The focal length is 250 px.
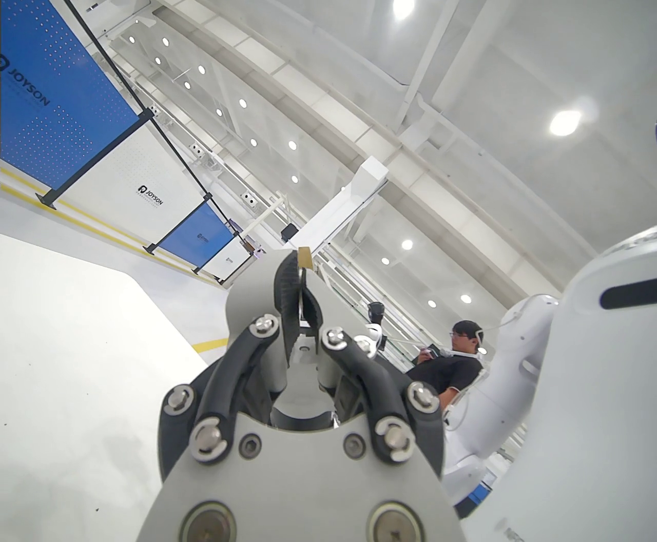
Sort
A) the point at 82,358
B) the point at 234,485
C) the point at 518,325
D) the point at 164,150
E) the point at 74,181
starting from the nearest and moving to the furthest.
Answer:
the point at 234,485
the point at 82,358
the point at 518,325
the point at 74,181
the point at 164,150

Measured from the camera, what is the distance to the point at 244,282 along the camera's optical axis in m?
0.108

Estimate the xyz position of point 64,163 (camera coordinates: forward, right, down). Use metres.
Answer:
(1.771, -1.924, -0.864)

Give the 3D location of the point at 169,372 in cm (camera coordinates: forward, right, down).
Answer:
(47.6, -28.0, 19.4)

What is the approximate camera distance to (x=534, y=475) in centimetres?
18.4

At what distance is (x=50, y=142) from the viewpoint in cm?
158.9

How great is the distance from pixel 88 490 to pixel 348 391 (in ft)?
1.002

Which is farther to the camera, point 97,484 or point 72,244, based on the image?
point 72,244

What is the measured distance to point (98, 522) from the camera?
18.9 centimetres

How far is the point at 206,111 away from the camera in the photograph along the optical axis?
636.8cm

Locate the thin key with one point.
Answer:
(305, 258)

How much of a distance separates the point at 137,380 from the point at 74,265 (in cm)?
29.4

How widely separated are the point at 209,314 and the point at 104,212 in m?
1.671

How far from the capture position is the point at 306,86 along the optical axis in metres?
4.208

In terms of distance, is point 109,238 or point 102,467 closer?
point 102,467

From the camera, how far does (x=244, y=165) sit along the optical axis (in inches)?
254.53

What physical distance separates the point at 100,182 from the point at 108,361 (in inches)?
100.99

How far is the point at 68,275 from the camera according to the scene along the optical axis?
44.0 cm
